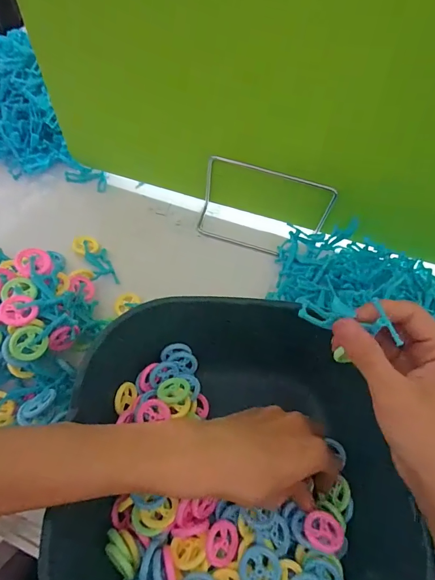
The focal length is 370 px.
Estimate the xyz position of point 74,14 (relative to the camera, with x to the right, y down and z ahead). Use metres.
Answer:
(-0.134, -0.258, 0.350)

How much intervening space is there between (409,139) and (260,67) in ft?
0.668

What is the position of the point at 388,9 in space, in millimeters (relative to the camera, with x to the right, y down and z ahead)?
(198, -326, 435)

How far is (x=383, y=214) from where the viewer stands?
19.44 inches

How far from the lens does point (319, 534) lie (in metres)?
0.285

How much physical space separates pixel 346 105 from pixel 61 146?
0.375m

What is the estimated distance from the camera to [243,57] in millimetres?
454

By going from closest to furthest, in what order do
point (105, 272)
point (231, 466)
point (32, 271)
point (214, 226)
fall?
1. point (231, 466)
2. point (32, 271)
3. point (105, 272)
4. point (214, 226)

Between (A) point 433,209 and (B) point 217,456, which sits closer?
(B) point 217,456

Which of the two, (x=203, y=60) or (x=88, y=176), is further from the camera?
(x=88, y=176)

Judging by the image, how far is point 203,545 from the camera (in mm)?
280

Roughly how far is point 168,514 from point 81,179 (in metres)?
0.413

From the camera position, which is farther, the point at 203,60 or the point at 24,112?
the point at 24,112

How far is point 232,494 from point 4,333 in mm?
230

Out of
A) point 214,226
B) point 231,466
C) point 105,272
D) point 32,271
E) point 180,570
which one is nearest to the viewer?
point 231,466

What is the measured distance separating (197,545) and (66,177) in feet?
1.463

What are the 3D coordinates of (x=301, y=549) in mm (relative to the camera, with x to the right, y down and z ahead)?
(65, 202, 291)

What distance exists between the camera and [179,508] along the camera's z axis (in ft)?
0.933

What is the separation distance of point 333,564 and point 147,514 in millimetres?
144

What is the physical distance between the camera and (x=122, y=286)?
0.427 m

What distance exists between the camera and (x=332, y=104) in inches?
18.86

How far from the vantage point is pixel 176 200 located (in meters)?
0.491

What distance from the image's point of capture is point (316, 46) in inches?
18.11
